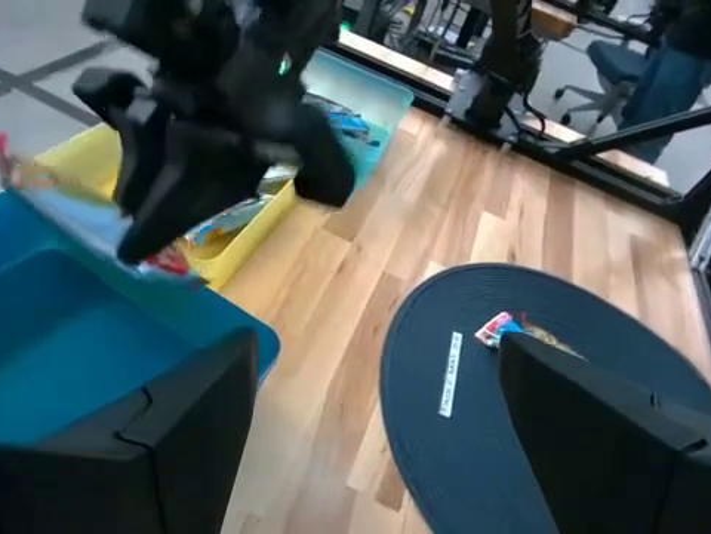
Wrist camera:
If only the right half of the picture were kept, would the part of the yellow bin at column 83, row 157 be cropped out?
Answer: yes
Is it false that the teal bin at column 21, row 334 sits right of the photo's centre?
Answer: yes
